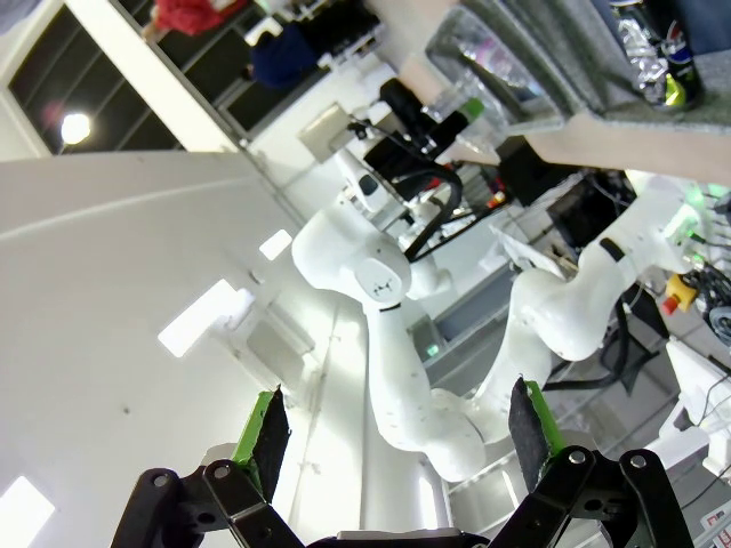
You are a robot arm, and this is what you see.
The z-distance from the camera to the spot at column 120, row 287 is 201.4 centimeters.
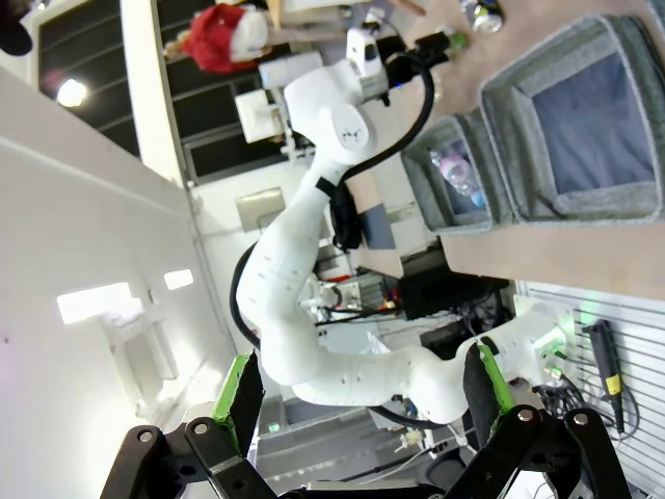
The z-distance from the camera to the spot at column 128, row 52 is 520.5 centimeters.
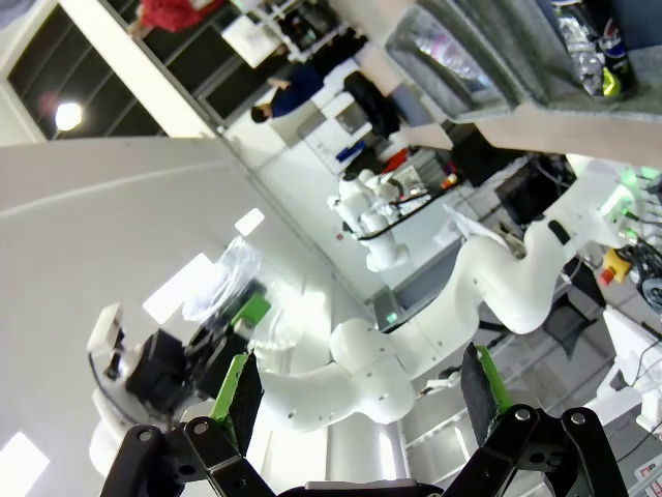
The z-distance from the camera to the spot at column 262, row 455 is 198.2 centimeters.
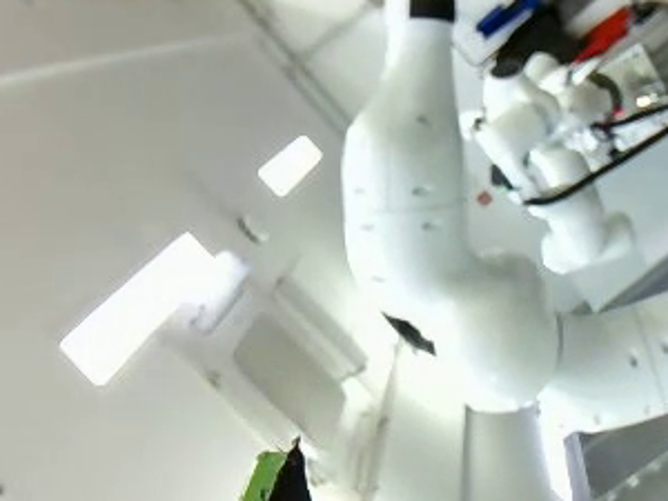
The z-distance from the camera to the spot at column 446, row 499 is 325.7 centimeters.
